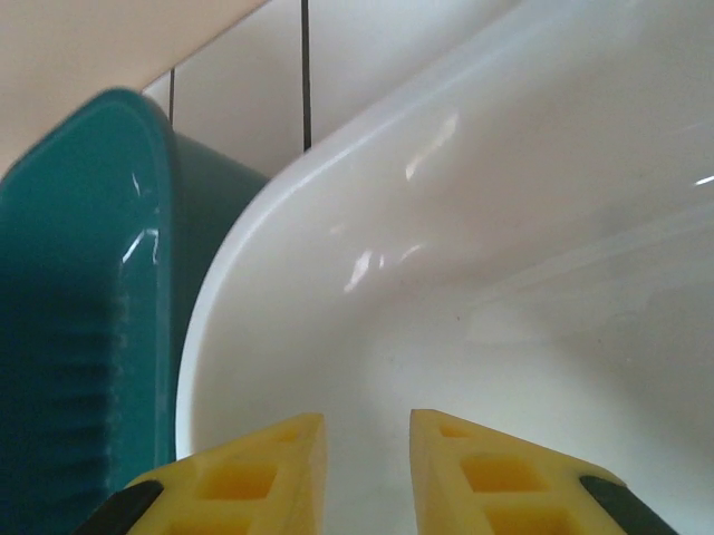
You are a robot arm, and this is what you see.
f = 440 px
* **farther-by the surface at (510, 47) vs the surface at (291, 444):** 3 centimeters
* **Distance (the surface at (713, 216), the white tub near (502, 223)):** 4 centimeters
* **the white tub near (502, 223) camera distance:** 12 centimeters
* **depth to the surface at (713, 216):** 9 centimeters
